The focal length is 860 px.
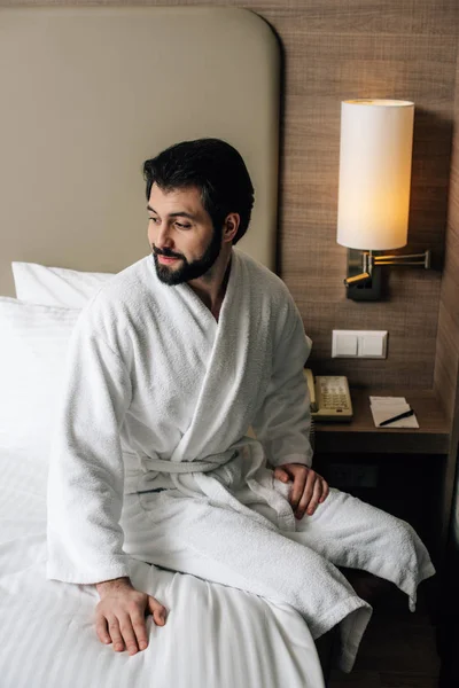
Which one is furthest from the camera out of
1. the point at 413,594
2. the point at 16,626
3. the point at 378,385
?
the point at 378,385

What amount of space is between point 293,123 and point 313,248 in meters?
0.35

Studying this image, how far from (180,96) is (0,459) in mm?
1064

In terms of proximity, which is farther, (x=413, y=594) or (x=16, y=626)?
(x=413, y=594)

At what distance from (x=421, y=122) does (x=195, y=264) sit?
3.11 ft

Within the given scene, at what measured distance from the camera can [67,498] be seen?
1649mm

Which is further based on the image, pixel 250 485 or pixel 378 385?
pixel 378 385

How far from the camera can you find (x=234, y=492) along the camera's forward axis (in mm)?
1892

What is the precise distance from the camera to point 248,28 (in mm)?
2242

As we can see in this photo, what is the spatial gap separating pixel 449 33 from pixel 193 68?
0.68m

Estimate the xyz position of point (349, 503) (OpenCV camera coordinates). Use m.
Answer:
(0.27, 0.36, 1.90)

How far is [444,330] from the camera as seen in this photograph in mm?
2408

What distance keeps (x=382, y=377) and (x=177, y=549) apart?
107 cm

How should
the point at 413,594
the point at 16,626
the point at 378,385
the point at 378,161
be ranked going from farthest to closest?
the point at 378,385, the point at 378,161, the point at 413,594, the point at 16,626

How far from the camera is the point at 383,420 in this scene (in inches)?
91.9

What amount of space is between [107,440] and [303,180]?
105 centimetres

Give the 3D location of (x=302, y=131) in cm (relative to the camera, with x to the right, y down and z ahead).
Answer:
(20, -58, 235)

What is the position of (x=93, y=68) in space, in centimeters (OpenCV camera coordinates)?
(-37, -74, 230)

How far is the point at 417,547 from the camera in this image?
1881 mm

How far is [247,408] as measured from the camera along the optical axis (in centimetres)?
189

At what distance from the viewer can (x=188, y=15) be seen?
226cm

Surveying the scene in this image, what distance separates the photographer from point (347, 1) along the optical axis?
2250 mm
